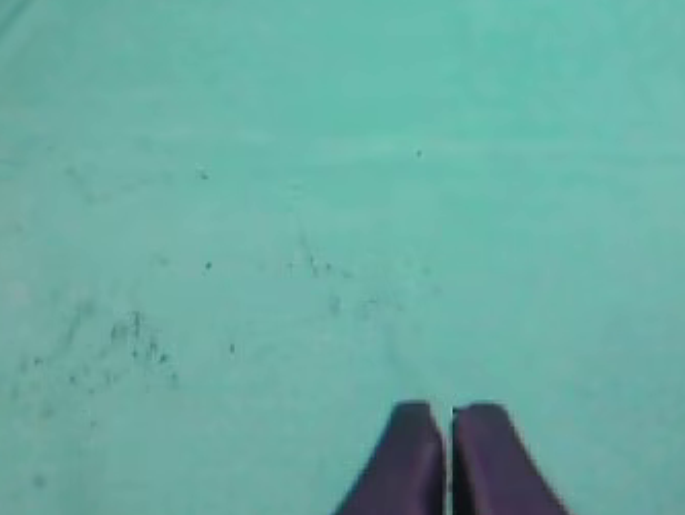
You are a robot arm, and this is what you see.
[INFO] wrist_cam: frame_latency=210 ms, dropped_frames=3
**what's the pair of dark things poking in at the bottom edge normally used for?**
They look like gripper fingers, which are used for grasping and holding objects.

**Estimate the real-world distance between the spot at 245,295 and the spot at 95,338. Tell me briefly.**
Straight line: 4.9 centimetres.

**Work out how far the spot at 607,198 is from the camera's viewpoint. Tell me briefly.**
35.2 centimetres from the camera.

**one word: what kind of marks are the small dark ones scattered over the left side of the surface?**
Specks

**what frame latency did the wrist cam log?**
The logged frame latency is 210 ms.

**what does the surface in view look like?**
It's a plain teal-green surface that looks a bit worn and dirty.

**Compute the depth of the spot at 95,338 in camera coordinates. Answer in a sentence.**
The camera is 34.3 centimetres from the spot at 95,338.

